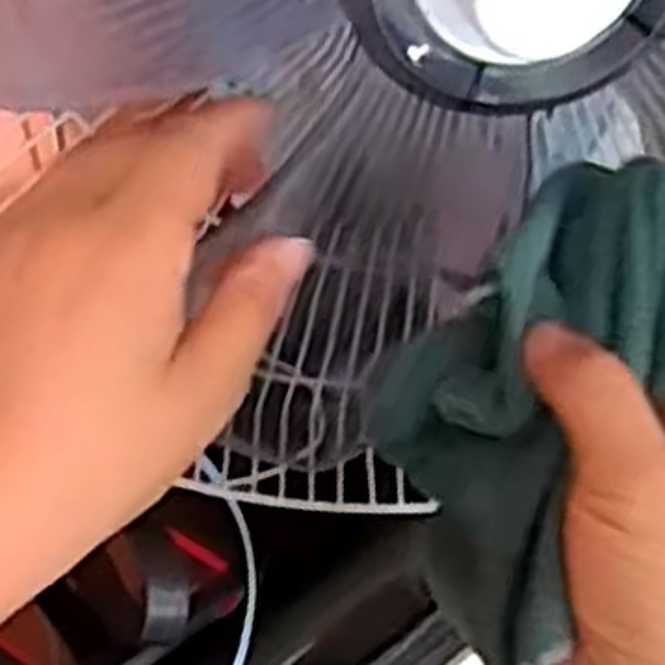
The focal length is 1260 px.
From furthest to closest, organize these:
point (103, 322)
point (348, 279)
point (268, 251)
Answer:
point (348, 279)
point (268, 251)
point (103, 322)

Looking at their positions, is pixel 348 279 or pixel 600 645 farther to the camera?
pixel 348 279

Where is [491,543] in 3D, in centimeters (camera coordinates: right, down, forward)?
(4.4, 5.9, 34.9)

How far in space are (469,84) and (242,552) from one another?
20.98 inches

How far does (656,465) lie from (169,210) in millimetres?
136

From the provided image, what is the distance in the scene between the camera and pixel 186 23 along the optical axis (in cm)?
39.2

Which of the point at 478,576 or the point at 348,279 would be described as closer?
the point at 478,576

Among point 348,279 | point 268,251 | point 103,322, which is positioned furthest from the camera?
point 348,279

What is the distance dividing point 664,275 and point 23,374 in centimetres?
17.3

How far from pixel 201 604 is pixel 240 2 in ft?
1.596

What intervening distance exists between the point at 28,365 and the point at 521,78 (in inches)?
5.51

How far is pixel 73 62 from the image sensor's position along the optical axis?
0.391 meters

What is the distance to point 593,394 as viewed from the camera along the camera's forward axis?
0.323 meters

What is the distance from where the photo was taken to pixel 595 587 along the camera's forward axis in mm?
321

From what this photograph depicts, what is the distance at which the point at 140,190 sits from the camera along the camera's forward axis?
0.317 metres

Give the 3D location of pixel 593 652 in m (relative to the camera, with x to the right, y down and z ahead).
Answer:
(0.067, 0.083, 0.323)

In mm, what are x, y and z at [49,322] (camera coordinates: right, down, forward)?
(-68, -2, 303)

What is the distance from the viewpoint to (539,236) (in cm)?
35.8

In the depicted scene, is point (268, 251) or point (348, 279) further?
point (348, 279)

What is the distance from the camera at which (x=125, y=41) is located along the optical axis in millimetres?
392

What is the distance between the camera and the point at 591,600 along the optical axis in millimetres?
322

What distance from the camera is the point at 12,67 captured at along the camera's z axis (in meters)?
0.385
